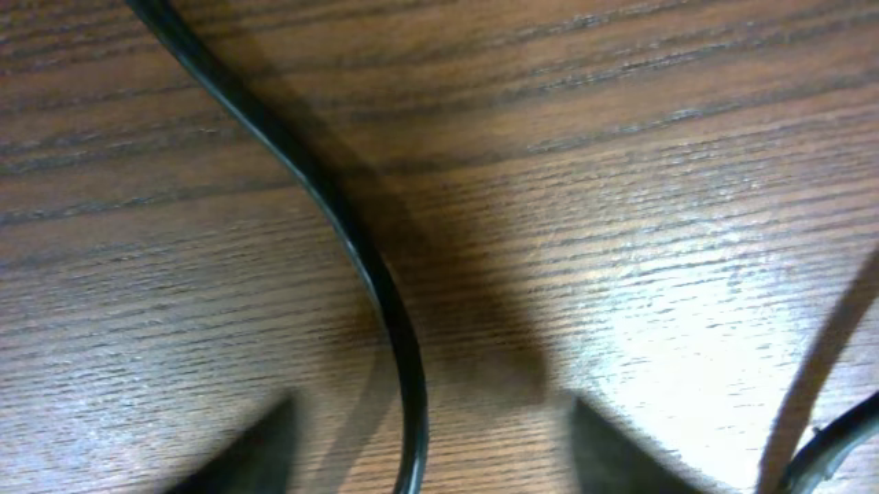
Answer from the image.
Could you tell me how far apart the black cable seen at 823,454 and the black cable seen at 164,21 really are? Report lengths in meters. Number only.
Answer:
0.17
